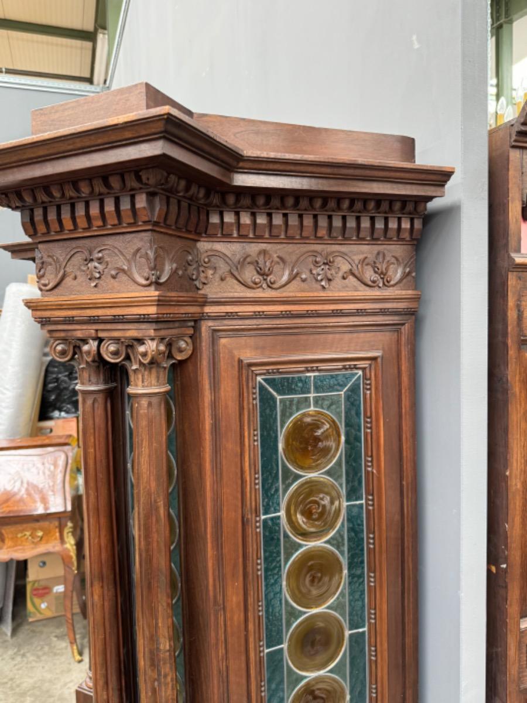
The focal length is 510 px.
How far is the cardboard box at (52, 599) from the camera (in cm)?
231.4
